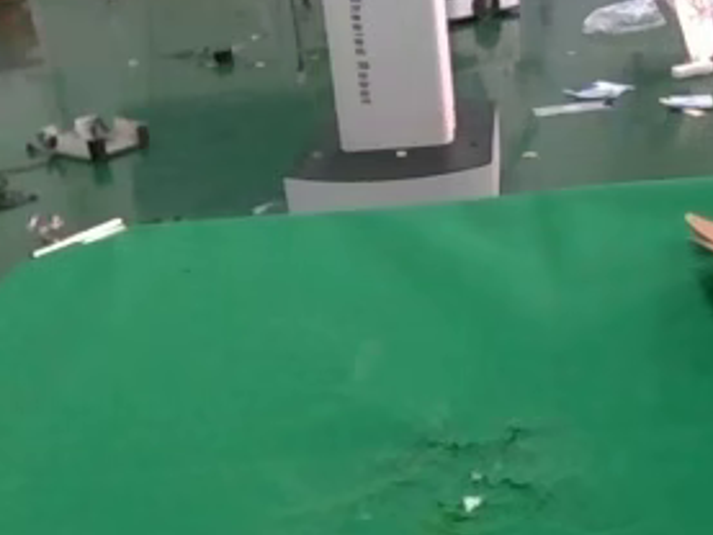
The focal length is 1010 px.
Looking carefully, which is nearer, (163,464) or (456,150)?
(163,464)

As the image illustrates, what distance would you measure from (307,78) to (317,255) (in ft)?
12.274

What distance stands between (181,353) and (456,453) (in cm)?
21.4

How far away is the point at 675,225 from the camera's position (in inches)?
28.33

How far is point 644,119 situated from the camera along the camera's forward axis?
10.750 ft

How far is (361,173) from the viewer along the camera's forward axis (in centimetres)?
220.2

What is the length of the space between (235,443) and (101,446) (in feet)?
0.243

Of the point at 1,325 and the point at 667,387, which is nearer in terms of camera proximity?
the point at 667,387

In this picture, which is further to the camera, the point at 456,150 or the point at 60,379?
the point at 456,150

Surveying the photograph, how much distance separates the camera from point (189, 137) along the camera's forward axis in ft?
12.591

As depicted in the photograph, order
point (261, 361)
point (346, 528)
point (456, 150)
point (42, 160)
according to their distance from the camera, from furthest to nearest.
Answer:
point (42, 160) → point (456, 150) → point (261, 361) → point (346, 528)

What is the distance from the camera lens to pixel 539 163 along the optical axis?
118.48 inches

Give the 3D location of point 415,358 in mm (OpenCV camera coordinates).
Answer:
(36, 54, 607)

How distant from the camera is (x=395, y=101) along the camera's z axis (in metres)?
2.267

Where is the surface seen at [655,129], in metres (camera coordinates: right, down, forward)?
(0.972, -0.447, 3.188)

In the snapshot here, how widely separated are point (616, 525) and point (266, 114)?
12.047 feet

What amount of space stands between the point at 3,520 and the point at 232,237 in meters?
0.325

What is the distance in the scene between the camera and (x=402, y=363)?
60.3 centimetres

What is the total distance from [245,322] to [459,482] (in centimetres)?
23.3

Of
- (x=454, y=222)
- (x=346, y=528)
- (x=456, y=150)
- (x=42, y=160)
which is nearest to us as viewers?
(x=346, y=528)

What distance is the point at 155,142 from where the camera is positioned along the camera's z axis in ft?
12.596

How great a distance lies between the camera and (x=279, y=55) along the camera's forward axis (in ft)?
15.693

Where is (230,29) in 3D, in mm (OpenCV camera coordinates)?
(-649, -1244, 5344)
